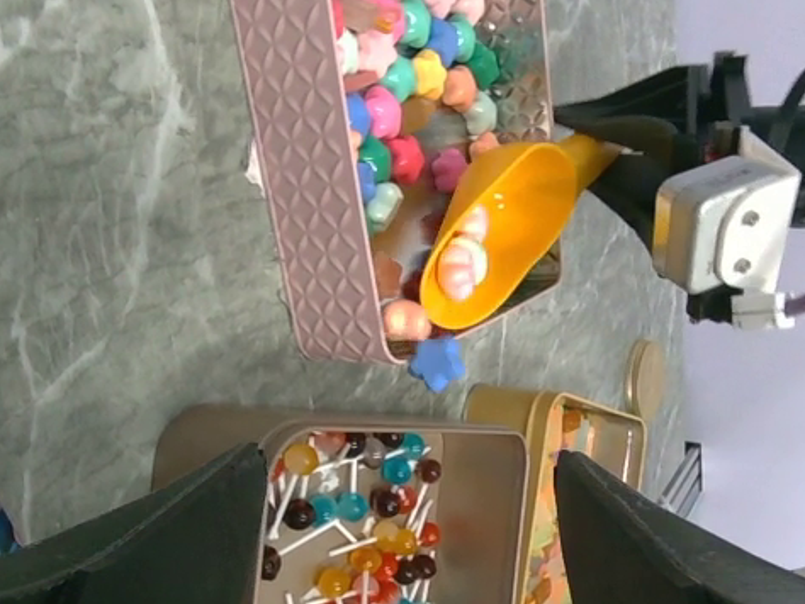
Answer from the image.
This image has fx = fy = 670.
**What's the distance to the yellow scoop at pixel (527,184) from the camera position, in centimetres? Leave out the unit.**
32

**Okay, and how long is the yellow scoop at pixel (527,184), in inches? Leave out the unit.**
4

